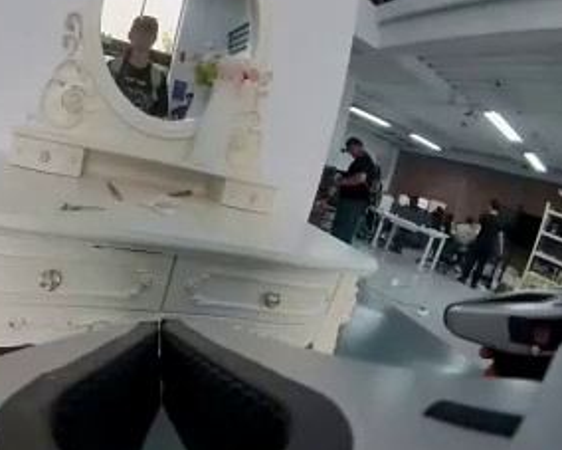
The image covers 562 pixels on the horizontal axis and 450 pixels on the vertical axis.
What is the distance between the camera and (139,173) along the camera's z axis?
72.6 centimetres

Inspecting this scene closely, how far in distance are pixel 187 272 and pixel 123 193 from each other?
0.248 m

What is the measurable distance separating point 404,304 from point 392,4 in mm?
3130

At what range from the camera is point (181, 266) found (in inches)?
19.28

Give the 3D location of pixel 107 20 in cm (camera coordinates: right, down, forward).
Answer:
(-41.0, -53.7, 57.3)

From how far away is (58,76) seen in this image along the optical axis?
53.0 centimetres

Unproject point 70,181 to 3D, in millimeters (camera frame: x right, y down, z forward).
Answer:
(-437, -87, 517)

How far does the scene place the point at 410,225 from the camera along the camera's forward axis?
18.673 feet

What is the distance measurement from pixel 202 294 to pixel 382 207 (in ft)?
18.693

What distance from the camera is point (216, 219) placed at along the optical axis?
2.102 ft

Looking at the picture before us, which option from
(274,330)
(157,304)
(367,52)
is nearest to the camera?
(157,304)

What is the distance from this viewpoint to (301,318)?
664 mm

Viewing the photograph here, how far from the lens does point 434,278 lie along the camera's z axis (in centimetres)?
521.1

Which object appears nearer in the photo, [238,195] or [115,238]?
[115,238]

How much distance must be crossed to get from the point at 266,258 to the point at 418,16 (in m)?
3.203

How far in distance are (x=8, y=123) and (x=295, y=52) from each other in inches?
35.04

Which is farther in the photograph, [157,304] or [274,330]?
[274,330]

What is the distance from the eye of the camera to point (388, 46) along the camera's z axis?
291.6cm

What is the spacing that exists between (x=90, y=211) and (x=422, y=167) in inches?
244.02

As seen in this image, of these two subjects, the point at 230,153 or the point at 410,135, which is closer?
the point at 230,153

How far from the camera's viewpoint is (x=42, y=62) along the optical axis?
502 millimetres

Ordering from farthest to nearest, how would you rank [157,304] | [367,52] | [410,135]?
[410,135]
[367,52]
[157,304]

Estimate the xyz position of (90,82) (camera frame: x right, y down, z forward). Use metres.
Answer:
(-0.456, -0.362, 0.584)
